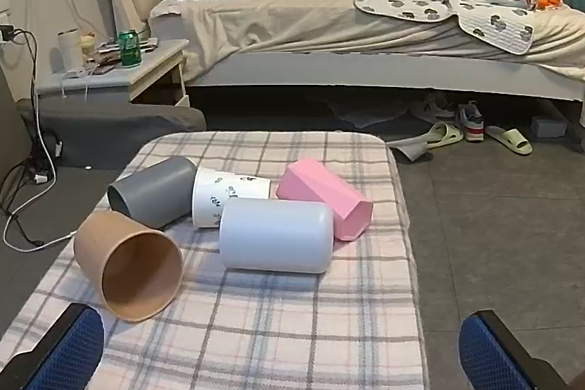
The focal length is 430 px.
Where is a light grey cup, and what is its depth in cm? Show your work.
Position in the image: (153, 197)
Edges: (145, 168), (169, 223)
Apparent size = √((169 − 145)² + (223 − 168)²) = 60 px
Physical size ≈ 6.9 cm
Distance from the camera = focal length × physical size / apparent size = 430 × 6.9 / 60 = 49.5 cm
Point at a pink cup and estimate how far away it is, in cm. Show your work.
Position in the image: (304, 181)
Edges: (286, 171), (366, 227)
Apparent size = √((366 − 286)² + (227 − 171)²) = 98 px
Physical size ≈ 10.7 cm
Distance from the camera = focal length × physical size / apparent size = 430 × 10.7 / 98 = 46.9 cm
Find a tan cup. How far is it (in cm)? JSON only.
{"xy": [135, 265], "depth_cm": 43.0}
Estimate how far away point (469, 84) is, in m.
1.54
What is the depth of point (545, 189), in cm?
139.0
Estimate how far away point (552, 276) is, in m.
1.03
